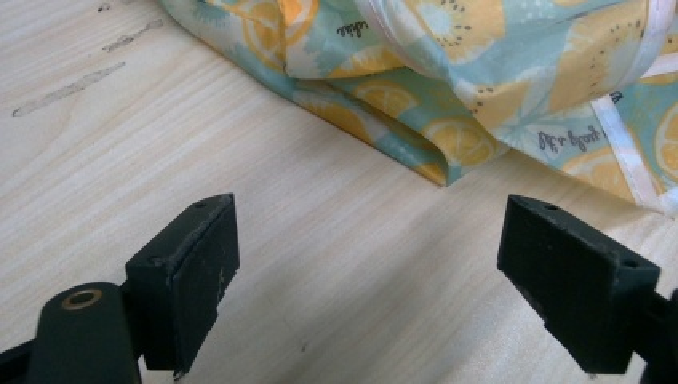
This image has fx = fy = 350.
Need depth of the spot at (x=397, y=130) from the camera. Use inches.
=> ~5.3 inches
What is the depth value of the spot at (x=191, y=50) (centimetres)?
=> ~15.8 centimetres
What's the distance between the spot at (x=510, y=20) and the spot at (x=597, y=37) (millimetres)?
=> ~23 millimetres
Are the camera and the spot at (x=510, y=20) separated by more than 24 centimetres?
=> no
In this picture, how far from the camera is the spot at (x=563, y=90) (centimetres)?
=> ~10.3 centimetres
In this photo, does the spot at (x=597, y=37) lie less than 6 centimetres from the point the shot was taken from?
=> no
